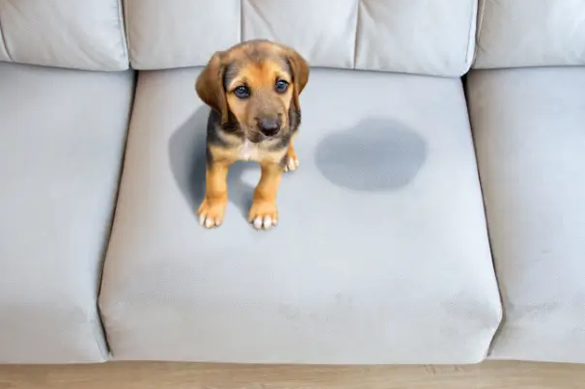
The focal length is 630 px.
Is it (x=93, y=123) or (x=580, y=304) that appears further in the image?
(x=93, y=123)

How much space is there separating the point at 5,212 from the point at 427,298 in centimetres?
87

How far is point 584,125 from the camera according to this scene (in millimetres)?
1446

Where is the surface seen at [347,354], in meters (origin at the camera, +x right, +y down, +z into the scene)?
(0.12, 0.34, 1.34)

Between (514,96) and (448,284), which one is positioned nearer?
(448,284)

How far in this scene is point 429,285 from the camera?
1.22 meters

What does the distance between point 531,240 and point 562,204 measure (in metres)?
0.11

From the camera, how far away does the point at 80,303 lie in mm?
1211

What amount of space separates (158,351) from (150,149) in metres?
0.44

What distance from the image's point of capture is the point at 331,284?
122cm

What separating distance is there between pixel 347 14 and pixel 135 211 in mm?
658

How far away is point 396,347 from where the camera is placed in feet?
4.33

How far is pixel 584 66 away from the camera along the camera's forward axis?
5.16ft

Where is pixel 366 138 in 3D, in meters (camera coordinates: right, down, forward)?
(0.17, -0.13, 1.42)

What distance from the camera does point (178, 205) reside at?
130cm

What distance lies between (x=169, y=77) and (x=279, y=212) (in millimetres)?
491

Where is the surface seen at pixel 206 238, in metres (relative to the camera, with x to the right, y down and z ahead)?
(-0.17, 0.09, 1.25)

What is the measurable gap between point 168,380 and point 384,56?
3.16ft

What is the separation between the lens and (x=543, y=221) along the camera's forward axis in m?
1.29

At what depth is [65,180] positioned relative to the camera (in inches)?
52.8
